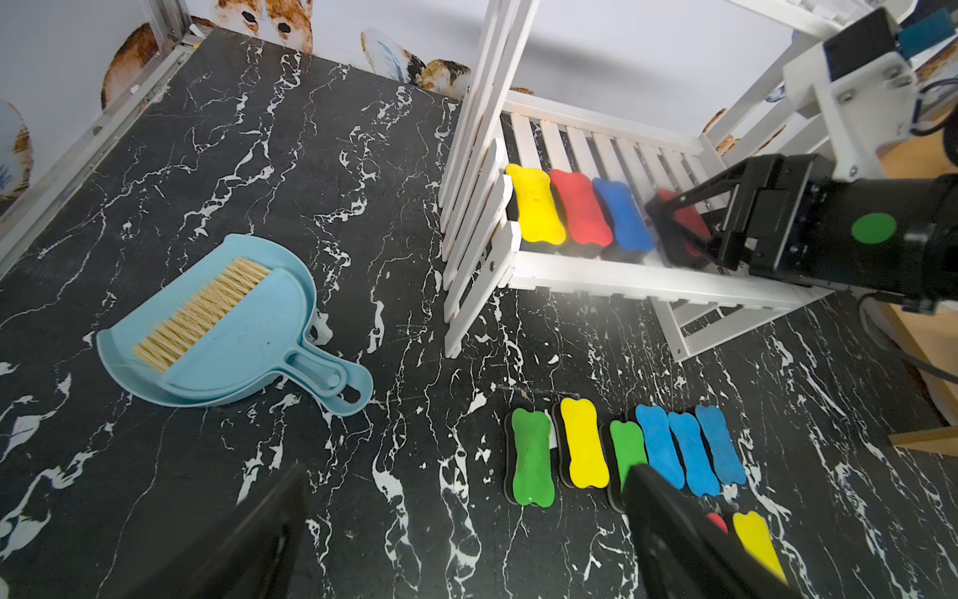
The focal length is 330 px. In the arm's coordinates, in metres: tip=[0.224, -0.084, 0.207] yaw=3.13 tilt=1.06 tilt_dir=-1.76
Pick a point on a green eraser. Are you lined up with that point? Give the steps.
Green eraser: at (527, 425)
Where the gripper would land if it went straight down: (394, 504)
Offset right in the picture ≈ 0.108 m
Offset up in the picture ≈ 0.056 m
Picture right, in the arm's axes = (cos(yaw), sin(yaw)) = (cos(3.13), sin(3.13)) = (-1.000, 0.012)
Picture up, in the arm's axes = (-sin(yaw), cos(yaw)) = (-0.012, -1.000)
Move = offset right * picture right + offset up * picture up = 0.108 * (-1.000, 0.012) + 0.056 * (-0.012, -1.000) = (-0.109, -0.055) m
New position = tip + move = (0.224, -0.084) + (-0.109, -0.055) = (0.115, -0.139) m
Distance to move = sqrt((-0.109)^2 + (-0.055)^2) = 0.122 m
Lined up (within 0.02 m)? 0.122 >= 0.02, so no
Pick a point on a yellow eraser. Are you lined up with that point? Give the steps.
Yellow eraser: at (540, 223)
Where the gripper would land if it went straight down: (394, 504)
Offset right in the picture ≈ 0.068 m
Offset up in the picture ≈ 0.154 m
Picture right, in the arm's axes = (cos(yaw), sin(yaw)) = (cos(3.13), sin(3.13)) = (-1.000, 0.012)
Picture up, in the arm's axes = (-sin(yaw), cos(yaw)) = (-0.012, -1.000)
Move = offset right * picture right + offset up * picture up = 0.068 * (-1.000, 0.012) + 0.154 * (-0.012, -1.000) = (-0.070, -0.153) m
New position = tip + move = (0.224, -0.084) + (-0.070, -0.153) = (0.154, -0.237) m
Distance to move = sqrt((-0.070)^2 + (-0.153)^2) = 0.168 m
Lined up (within 0.02 m)? 0.168 >= 0.02, so no
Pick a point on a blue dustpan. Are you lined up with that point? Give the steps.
Blue dustpan: at (254, 348)
Where the gripper would land if it went straight down: (394, 504)
Offset right in the picture ≈ -0.122 m
Offset up in the picture ≈ 0.100 m
Picture right, in the arm's axes = (cos(yaw), sin(yaw)) = (cos(3.13), sin(3.13)) = (-1.000, 0.012)
Picture up, in the arm's axes = (-sin(yaw), cos(yaw)) = (-0.012, -1.000)
Move = offset right * picture right + offset up * picture up = -0.122 * (-1.000, 0.012) + 0.100 * (-0.012, -1.000) = (0.121, -0.101) m
New position = tip + move = (0.224, -0.084) + (0.121, -0.101) = (0.345, -0.185) m
Distance to move = sqrt(0.121^2 + (-0.101)^2) = 0.158 m
Lined up (within 0.02 m)? 0.158 >= 0.02, so no
